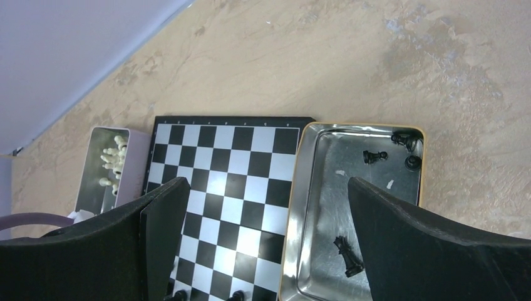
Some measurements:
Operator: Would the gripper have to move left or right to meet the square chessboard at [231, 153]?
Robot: Left.
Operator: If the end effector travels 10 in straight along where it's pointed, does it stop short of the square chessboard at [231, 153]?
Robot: No.
